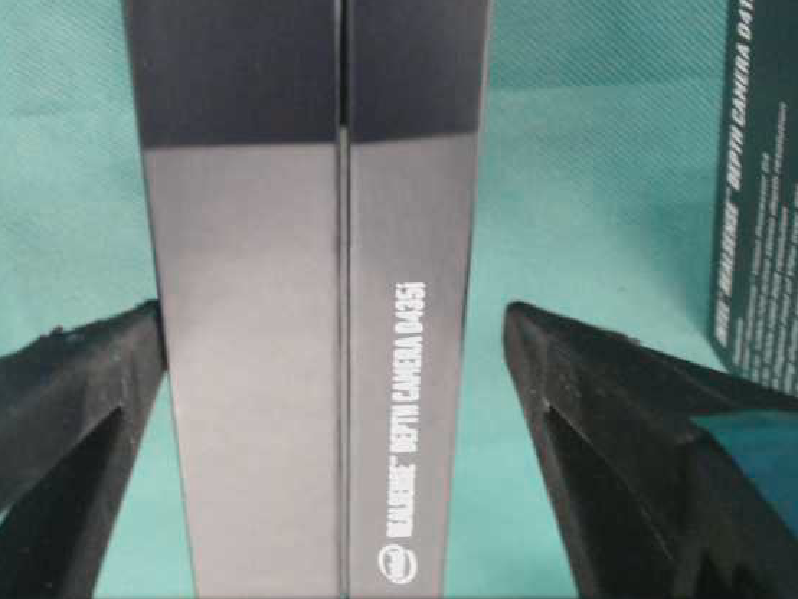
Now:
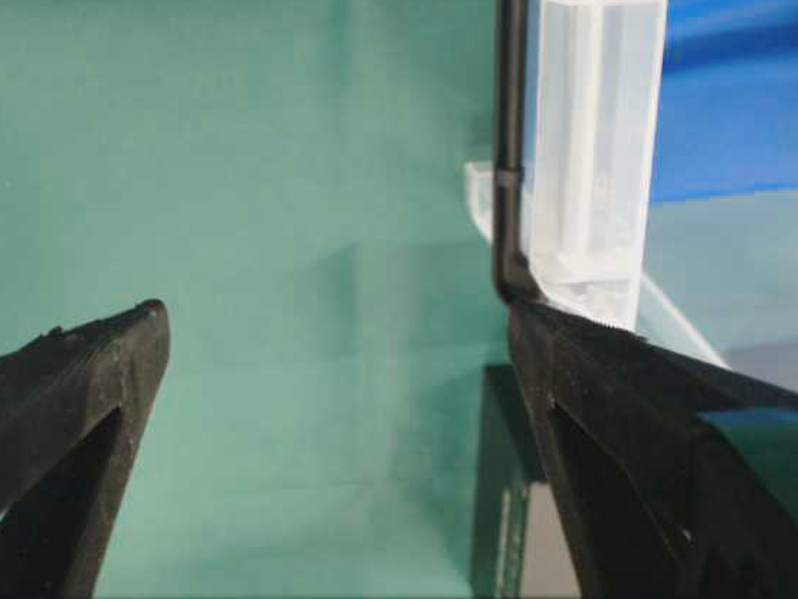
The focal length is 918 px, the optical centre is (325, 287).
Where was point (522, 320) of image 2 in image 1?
on the gripper
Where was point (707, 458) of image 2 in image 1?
on the gripper
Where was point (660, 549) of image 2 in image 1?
on the gripper
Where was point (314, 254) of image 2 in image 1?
out of view
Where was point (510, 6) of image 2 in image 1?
out of view
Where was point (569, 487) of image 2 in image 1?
on the gripper
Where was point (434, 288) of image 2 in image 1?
out of view
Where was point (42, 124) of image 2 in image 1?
out of view
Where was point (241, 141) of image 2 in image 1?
out of view
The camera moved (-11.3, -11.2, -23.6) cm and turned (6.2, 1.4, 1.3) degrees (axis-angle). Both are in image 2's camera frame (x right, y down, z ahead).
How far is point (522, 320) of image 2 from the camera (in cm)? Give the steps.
In image 1: it moves with the camera, so can't triangulate
Estimated depth ≈ 16.1 cm
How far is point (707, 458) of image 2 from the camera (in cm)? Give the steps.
In image 1: it moves with the camera, so can't triangulate
Estimated depth ≈ 9.7 cm
